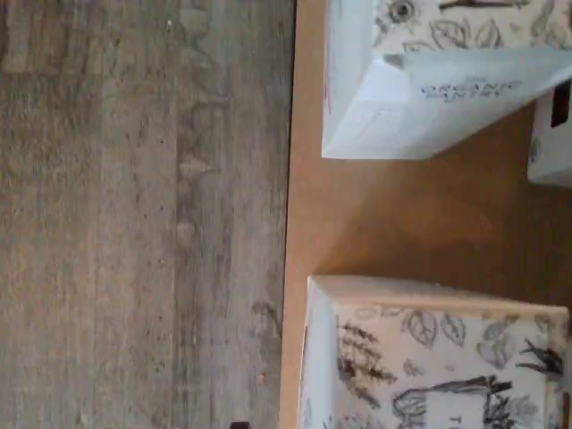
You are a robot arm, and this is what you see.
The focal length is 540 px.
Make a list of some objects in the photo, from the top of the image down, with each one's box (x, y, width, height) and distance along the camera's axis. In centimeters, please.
- white printed cardboard box: [323, 0, 249, 159], 15.8 cm
- white printed cardboard box: [527, 80, 45, 107], 30.0 cm
- white printed cardboard box: [299, 276, 269, 153], 14.0 cm

